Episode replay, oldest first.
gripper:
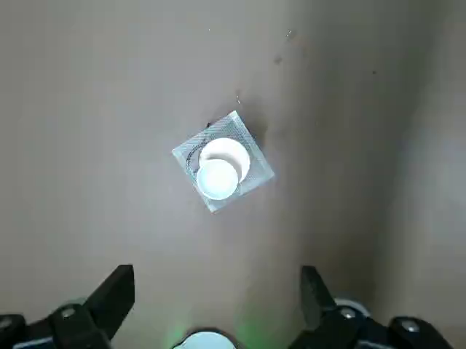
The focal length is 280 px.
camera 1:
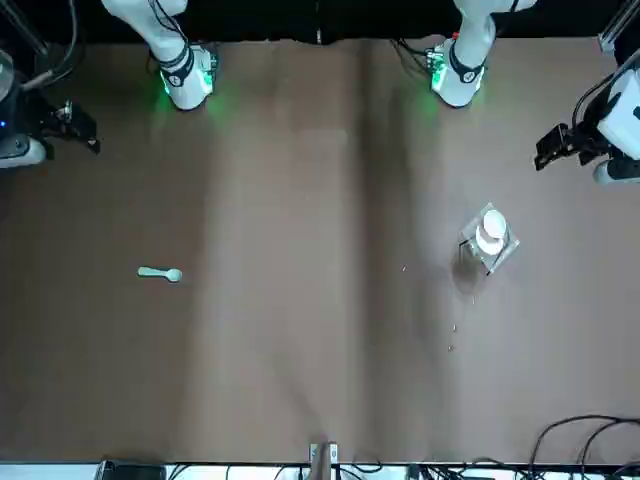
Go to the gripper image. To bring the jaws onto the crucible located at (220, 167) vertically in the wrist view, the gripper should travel 3.0 centimeters up.
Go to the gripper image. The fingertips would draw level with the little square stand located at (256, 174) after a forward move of 32.1 centimeters.
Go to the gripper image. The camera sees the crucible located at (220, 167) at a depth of 45.0 centimeters.
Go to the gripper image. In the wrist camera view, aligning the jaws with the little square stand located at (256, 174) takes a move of 4.0 centimeters right and 1.6 centimeters up.
